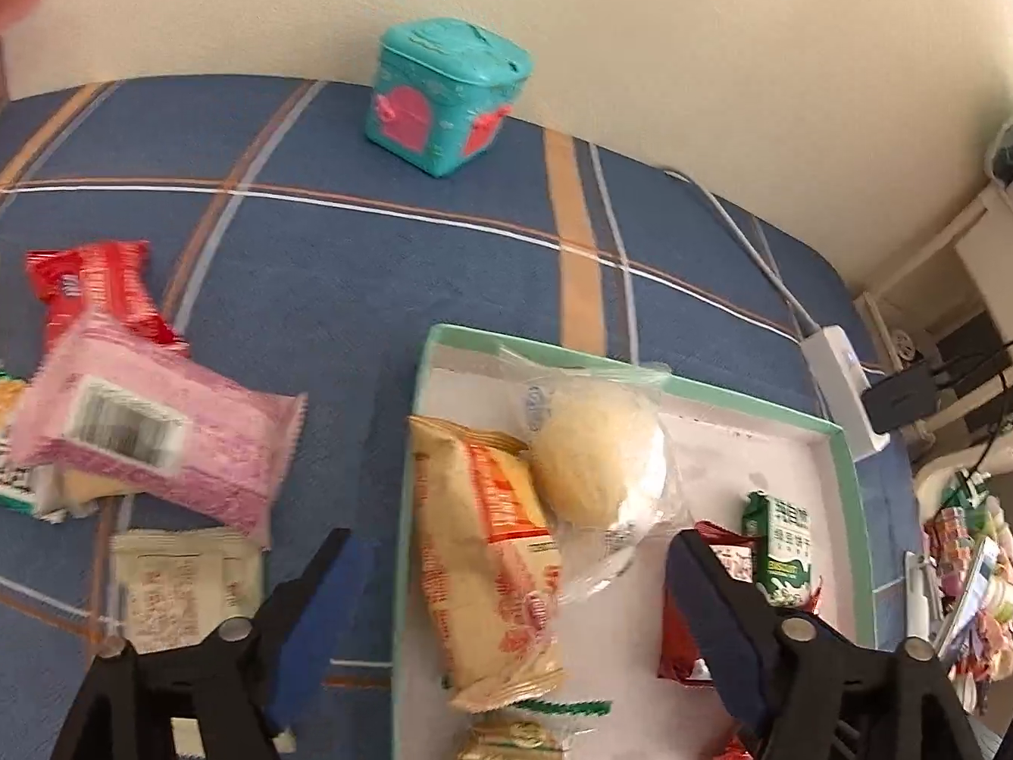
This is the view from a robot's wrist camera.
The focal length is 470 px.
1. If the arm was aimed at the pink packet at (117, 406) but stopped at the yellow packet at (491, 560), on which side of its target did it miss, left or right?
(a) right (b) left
(a)
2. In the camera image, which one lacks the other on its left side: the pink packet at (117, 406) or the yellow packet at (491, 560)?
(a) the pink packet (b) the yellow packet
(a)
